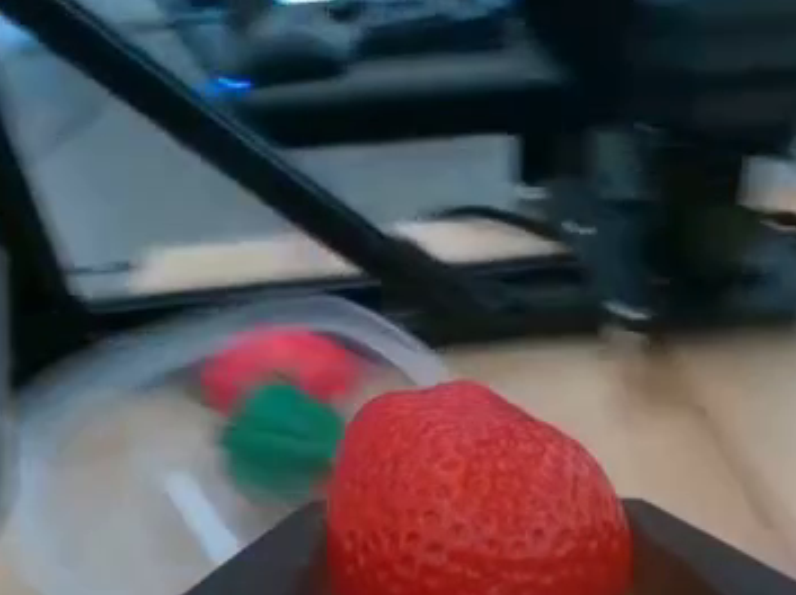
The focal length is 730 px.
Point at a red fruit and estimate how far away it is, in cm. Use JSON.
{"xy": [479, 542], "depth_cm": 8.3}
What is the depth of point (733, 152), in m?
0.36
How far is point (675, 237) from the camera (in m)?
0.39
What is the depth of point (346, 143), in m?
0.70
